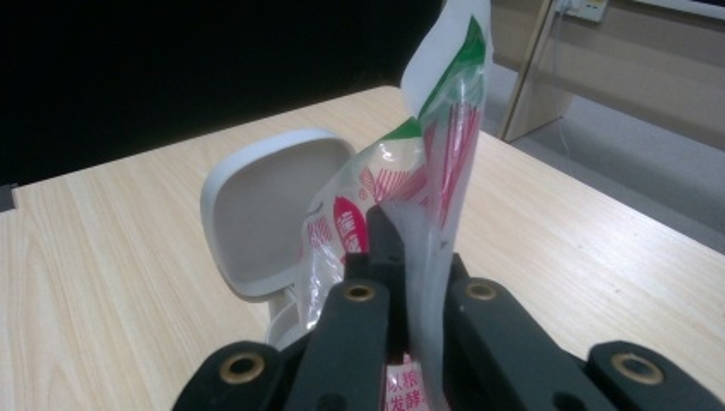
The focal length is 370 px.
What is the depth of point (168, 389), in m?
0.242
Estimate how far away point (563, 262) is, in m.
0.355
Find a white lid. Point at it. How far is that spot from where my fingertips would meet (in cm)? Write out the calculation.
Where the fingertips would meet: at (391, 227), depth ≈ 11.2 cm
White lid: at (262, 184), depth ≈ 14.9 cm
Ahead = object depth - fingertip depth = 14.9 - 11.2 = 3.7 cm
Right of the fingertips ≈ -4.9 cm
Down from the fingertips ≈ -1.5 cm
Straight-line distance = √(ahead² + right² + down²) = √(3.7² + (-4.9)² + (-1.5)²) = 6.3 cm
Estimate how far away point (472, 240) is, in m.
0.369
